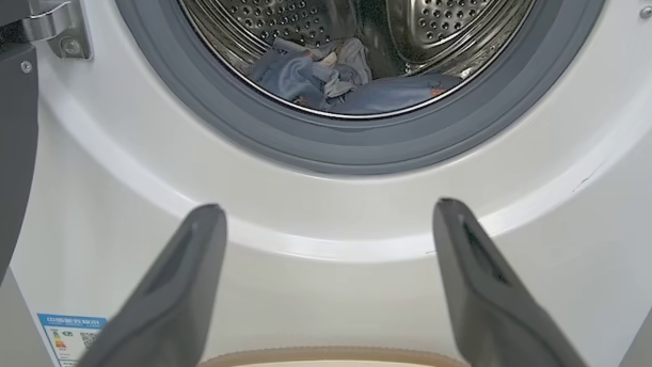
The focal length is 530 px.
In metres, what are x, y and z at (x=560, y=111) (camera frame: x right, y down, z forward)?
(0.173, -0.053, 0.380)

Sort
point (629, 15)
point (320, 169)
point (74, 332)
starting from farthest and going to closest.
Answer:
point (74, 332) > point (320, 169) > point (629, 15)

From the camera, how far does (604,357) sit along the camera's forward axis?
52.9 centimetres

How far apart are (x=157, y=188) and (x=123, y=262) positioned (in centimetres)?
7.7

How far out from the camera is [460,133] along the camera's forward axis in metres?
0.390

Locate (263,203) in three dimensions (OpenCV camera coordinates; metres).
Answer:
(-0.050, 0.015, 0.433)

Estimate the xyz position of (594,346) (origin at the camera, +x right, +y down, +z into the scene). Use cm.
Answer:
(25.8, 15.6, 51.5)

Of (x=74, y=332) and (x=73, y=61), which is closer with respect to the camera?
(x=73, y=61)

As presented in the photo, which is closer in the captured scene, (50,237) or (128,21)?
(128,21)

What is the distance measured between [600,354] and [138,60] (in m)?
0.498

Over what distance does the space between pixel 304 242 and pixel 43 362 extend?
32.0 centimetres

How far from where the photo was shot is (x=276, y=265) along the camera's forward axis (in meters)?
0.447

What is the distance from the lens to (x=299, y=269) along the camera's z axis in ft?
1.479

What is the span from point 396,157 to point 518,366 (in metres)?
0.334

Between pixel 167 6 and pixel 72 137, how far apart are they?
11.5 centimetres

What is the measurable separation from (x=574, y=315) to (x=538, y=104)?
22.0 centimetres

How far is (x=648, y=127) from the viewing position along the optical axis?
36.6 centimetres

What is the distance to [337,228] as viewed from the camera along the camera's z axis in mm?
445

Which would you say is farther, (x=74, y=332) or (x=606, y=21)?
(x=74, y=332)

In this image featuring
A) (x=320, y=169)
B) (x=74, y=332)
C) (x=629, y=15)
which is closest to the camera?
(x=629, y=15)

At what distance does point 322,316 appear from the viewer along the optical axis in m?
0.487

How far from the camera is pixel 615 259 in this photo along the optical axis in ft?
1.456

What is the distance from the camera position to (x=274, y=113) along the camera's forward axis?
409 mm
